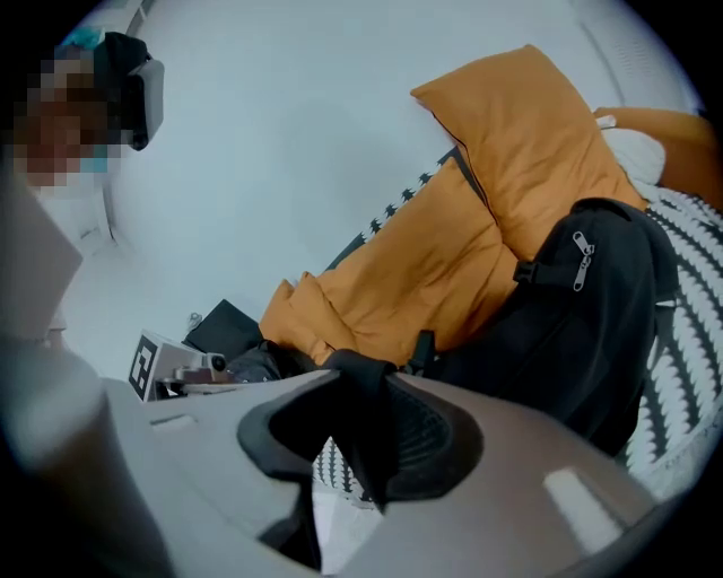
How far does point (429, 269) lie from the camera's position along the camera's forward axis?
13.71 inches

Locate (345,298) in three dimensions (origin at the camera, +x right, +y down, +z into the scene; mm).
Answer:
(-49, 32, 494)

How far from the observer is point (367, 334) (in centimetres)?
48.7

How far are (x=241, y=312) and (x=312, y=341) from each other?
2.082 feet

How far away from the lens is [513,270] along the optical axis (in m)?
0.28

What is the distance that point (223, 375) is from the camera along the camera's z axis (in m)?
0.14

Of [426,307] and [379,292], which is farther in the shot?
[379,292]

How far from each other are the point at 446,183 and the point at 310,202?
1.409 feet

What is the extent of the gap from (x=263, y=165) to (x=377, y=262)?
1.733 feet

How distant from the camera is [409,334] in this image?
38.7cm

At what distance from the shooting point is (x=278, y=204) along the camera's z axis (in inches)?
21.78

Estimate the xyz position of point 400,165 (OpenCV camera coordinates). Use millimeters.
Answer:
(112, -356, 428)

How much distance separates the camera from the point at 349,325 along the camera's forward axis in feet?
1.77

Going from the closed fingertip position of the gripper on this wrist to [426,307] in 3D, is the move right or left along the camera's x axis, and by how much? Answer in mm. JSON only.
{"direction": "right", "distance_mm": 149}

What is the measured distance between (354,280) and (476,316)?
0.30 metres

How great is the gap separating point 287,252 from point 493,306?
71.5 cm

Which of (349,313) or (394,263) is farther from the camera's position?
(349,313)

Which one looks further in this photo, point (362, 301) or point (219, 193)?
point (219, 193)

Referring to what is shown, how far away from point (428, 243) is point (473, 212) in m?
0.12

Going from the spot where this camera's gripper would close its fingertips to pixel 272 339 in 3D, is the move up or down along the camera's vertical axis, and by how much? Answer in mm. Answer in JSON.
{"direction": "down", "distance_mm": 197}

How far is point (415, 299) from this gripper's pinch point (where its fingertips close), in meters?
0.30

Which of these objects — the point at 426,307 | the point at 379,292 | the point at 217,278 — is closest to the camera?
the point at 426,307

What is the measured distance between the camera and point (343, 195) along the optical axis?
0.51m

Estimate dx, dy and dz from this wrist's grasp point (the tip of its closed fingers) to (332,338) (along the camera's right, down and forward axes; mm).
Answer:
(-100, 133, 503)

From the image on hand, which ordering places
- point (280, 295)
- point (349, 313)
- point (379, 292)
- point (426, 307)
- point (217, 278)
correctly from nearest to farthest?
point (426, 307) < point (379, 292) < point (349, 313) < point (280, 295) < point (217, 278)

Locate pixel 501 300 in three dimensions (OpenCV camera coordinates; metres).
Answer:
(0.271, 0.026, 0.278)

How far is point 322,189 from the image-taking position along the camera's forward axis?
504 mm
